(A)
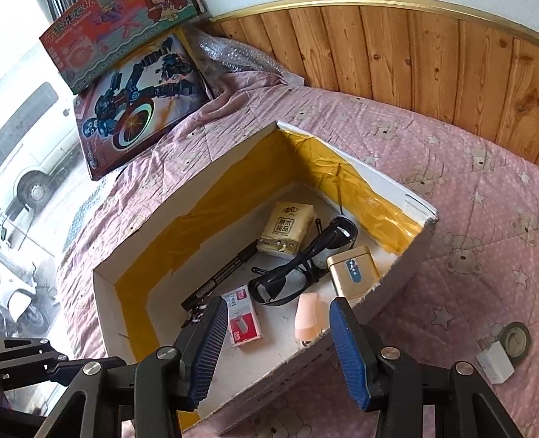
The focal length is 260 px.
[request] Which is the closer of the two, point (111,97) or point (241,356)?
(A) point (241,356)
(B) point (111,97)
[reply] (A)
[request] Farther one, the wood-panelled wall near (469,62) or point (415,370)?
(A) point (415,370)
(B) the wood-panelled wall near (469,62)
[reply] (B)
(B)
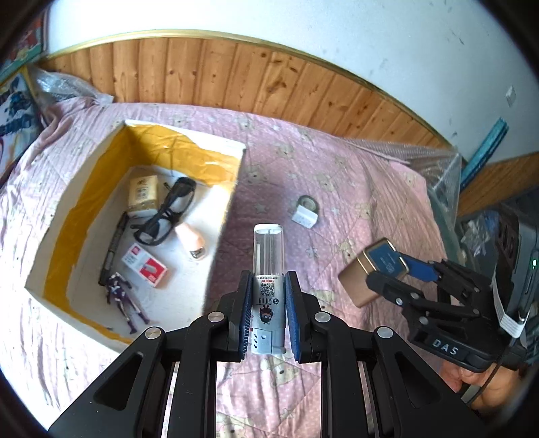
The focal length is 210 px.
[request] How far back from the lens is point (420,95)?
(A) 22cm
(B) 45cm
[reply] (B)
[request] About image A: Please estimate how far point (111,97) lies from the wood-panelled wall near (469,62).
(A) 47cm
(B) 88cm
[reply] (B)
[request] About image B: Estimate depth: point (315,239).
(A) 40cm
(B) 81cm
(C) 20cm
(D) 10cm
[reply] (A)
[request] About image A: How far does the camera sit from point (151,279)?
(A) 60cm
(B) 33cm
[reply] (B)
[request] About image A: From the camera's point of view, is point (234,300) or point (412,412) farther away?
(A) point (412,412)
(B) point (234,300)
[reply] (B)
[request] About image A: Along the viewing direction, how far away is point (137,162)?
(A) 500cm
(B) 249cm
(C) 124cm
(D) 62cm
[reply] (D)
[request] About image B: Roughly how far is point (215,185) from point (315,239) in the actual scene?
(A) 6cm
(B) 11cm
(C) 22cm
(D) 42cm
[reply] (C)
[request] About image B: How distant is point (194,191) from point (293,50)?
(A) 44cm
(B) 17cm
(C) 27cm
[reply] (A)
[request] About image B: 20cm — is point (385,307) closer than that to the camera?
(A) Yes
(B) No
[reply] (B)
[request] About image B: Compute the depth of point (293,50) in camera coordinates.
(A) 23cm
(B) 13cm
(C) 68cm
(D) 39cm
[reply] (D)
